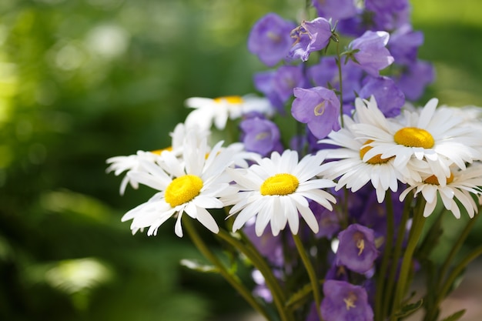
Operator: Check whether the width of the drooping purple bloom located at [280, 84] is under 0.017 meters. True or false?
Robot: false
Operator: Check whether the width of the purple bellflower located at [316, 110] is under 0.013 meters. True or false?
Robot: false
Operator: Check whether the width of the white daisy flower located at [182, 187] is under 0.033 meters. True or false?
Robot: false
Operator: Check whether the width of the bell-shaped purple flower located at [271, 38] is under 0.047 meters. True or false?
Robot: true
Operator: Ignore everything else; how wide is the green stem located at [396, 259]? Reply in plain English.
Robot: The span of the green stem located at [396, 259] from edge to edge is 0.003 meters.
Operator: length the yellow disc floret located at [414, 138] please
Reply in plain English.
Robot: The overall length of the yellow disc floret located at [414, 138] works out to 0.020 meters.
